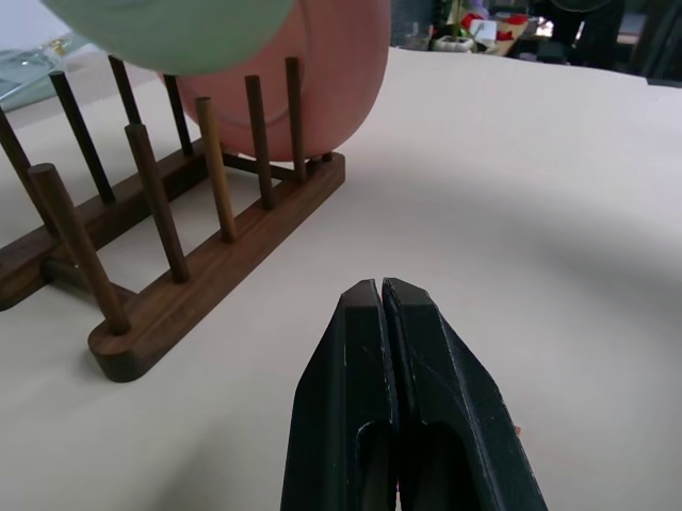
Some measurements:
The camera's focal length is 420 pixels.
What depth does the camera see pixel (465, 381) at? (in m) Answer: 0.07 m
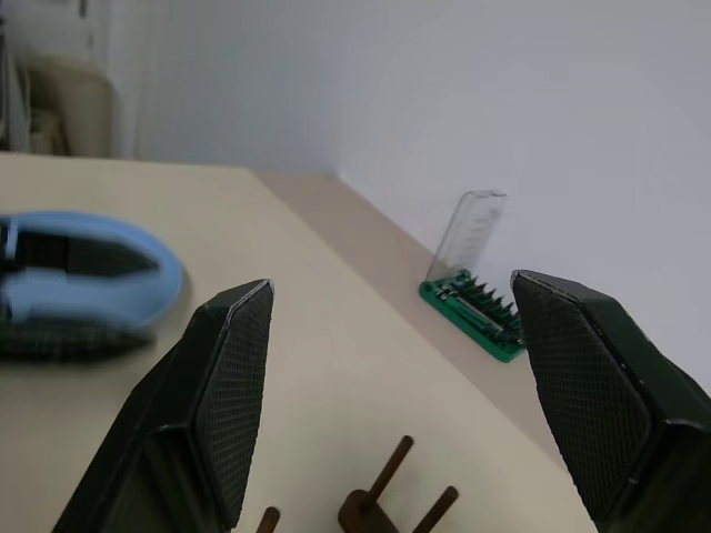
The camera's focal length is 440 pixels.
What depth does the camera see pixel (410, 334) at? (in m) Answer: 0.53 m
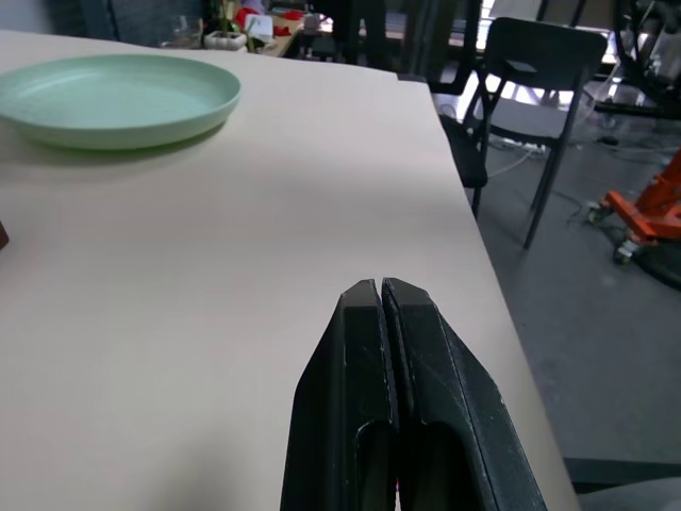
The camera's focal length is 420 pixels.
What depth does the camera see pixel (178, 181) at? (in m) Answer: 0.28 m
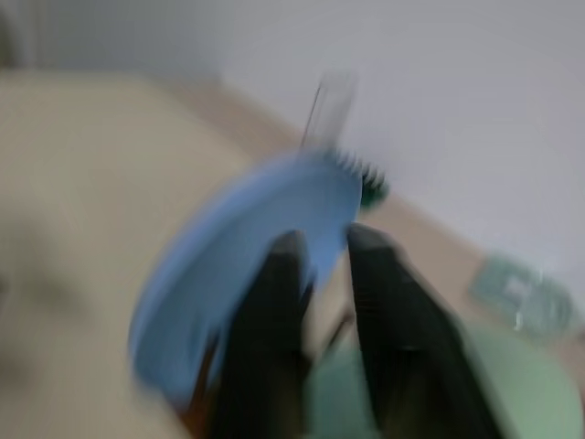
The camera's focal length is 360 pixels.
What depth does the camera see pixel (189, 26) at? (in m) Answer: 0.85 m
